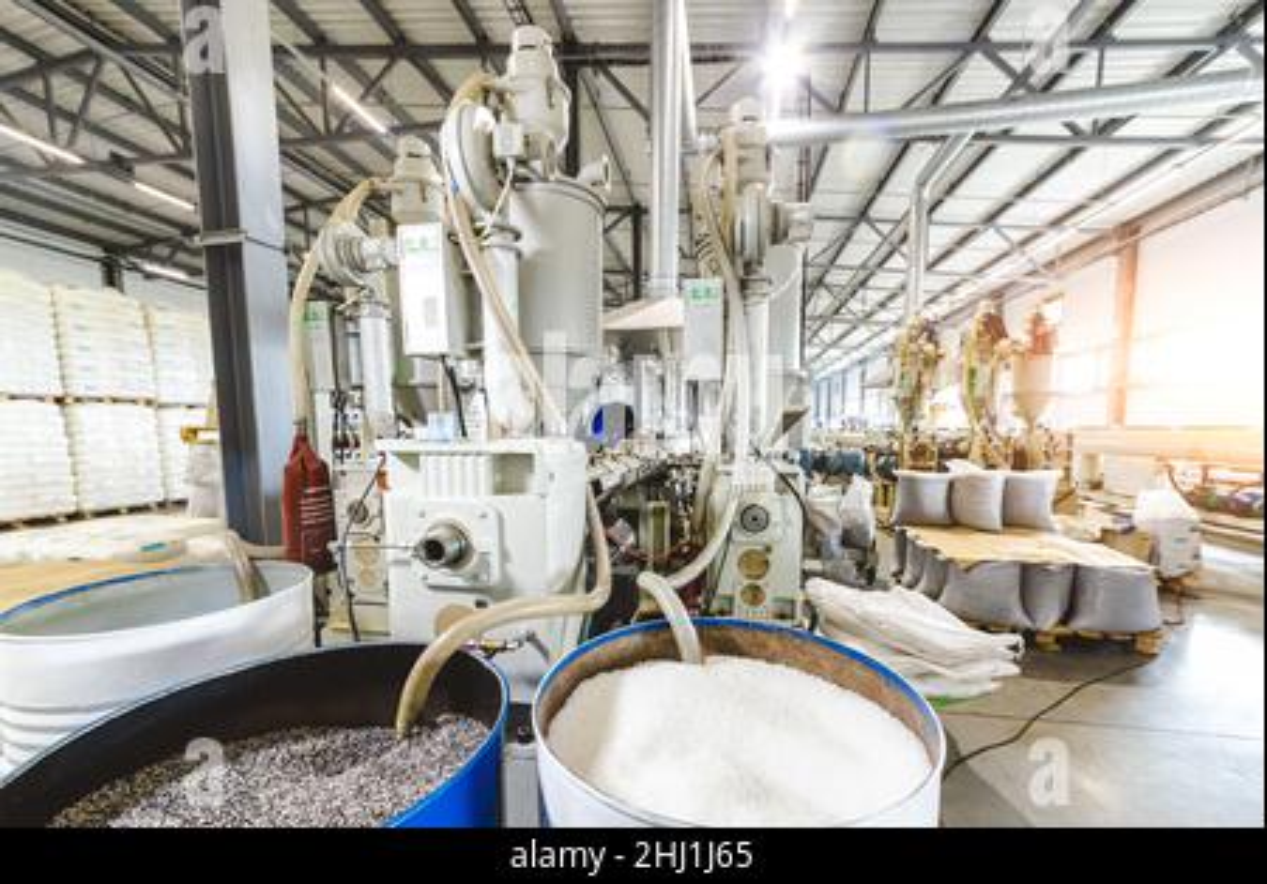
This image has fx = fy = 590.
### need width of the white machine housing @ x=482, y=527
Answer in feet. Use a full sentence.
The span of the white machine housing @ x=482, y=527 from edge to edge is 2.4 feet.

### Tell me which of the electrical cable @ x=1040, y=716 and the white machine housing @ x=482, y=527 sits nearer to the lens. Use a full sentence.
Between the electrical cable @ x=1040, y=716 and the white machine housing @ x=482, y=527, the one more in the foreground is the white machine housing.

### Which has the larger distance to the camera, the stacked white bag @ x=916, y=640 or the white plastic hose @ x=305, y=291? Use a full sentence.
Measured from the camera, the farther of the stacked white bag @ x=916, y=640 and the white plastic hose @ x=305, y=291 is the white plastic hose.

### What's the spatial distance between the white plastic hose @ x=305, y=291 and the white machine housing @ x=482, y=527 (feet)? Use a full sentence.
From the white plastic hose @ x=305, y=291 to the white machine housing @ x=482, y=527 it is 4.9 feet.

